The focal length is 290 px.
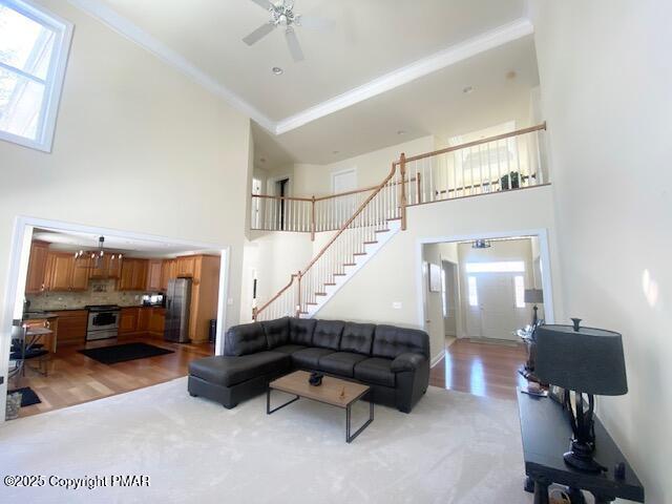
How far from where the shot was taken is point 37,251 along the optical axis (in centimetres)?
604

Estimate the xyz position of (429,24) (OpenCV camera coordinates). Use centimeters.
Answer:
(142, -343, 433)

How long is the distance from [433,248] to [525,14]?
12.6 ft

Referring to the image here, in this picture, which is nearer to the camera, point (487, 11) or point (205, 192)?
point (487, 11)

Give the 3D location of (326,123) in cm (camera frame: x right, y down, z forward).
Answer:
(-23, -295, 657)

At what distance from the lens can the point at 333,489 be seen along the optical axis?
7.27 ft

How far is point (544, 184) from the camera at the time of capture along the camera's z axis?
13.7 feet

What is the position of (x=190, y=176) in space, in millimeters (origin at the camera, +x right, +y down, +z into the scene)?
(-2568, -1326, 5062)

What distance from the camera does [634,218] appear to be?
148cm

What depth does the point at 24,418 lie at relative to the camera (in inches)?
128

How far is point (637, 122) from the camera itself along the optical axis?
4.59 ft

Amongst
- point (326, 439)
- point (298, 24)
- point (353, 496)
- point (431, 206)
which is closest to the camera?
point (353, 496)

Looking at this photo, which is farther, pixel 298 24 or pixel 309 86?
pixel 309 86

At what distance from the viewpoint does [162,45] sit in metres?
4.71

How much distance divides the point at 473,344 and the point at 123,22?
944cm

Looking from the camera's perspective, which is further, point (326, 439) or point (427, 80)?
point (427, 80)

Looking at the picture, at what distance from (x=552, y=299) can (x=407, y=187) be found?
3529 mm

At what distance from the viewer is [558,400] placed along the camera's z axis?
218cm

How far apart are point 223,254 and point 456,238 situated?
4370 mm

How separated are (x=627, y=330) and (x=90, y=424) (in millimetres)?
4834

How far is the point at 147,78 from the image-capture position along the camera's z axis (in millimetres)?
4574

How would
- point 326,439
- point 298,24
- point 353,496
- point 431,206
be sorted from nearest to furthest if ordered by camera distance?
point 353,496 < point 326,439 < point 298,24 < point 431,206

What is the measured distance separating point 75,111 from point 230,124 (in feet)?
8.55
